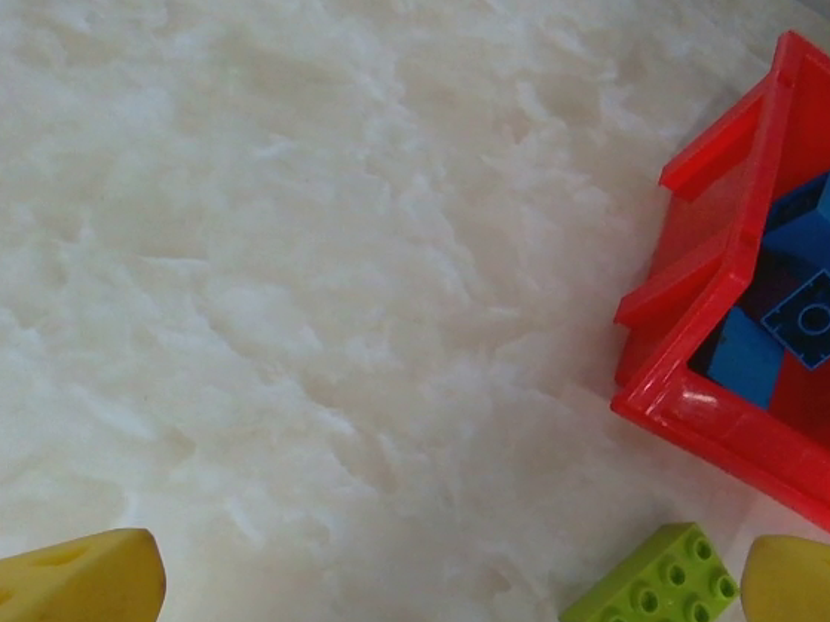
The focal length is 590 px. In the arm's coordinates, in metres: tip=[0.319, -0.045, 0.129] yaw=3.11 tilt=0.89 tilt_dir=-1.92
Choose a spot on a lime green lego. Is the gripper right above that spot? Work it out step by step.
Lime green lego: pixel (646, 610)
Where the gripper would land: (322, 570)
Gap right in the image ≈ 0.111 m
Gap up in the image ≈ -0.012 m
Image right, in the arm's axes = (cos(yaw), sin(yaw)) = (cos(3.11), sin(3.11)) = (-1.000, 0.032)
Image up, in the arm's axes = (-sin(yaw), cos(yaw)) = (-0.032, -1.000)
Move = gap right × image right + gap up × image up = 0.111 × (-1.000, 0.032) + (-0.012) × (-0.032, -1.000) = (-0.111, 0.016) m
New position = tip + move = (0.319, -0.045) + (-0.111, 0.016) = (0.208, -0.029) m
Length of the move = √((-0.111)² + 0.016²) = 0.112 m
Lined up (within 0.02 m)? 0.112 ≥ 0.02, so no
